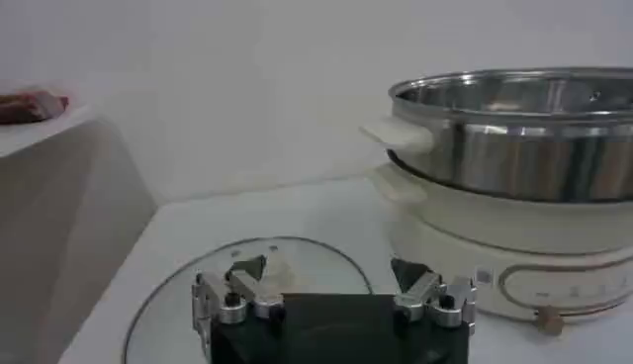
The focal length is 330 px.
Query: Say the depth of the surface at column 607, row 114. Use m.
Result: 0.226 meters.
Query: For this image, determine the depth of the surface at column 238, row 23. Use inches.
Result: 22.2 inches.
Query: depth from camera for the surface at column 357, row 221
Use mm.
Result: 549 millimeters.
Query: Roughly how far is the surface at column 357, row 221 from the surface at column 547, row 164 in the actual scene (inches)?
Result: 12.8 inches.
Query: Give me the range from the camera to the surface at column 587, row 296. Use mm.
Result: 305 millimeters.
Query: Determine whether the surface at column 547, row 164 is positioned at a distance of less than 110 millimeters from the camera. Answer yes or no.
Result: No.
